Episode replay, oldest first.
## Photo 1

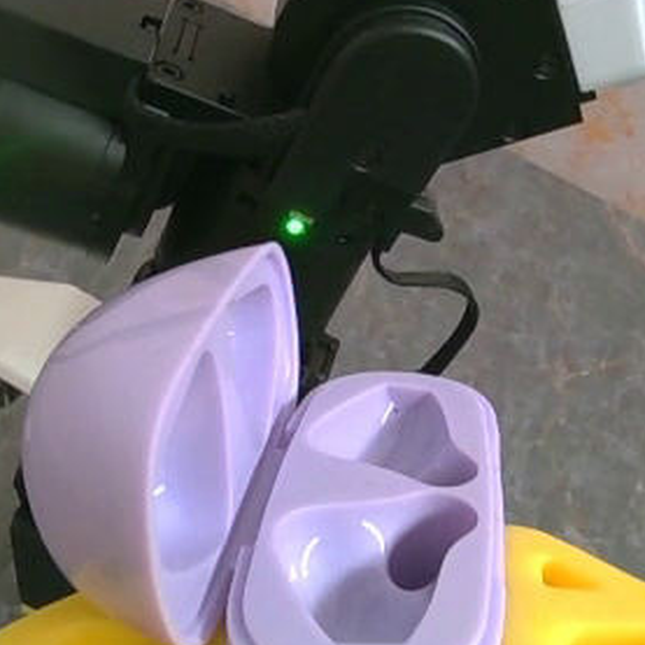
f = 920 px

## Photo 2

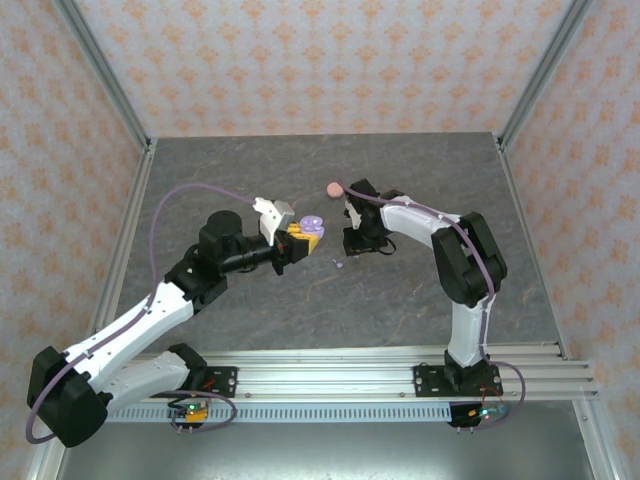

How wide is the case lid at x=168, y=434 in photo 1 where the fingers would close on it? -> approx. 2.3 centimetres
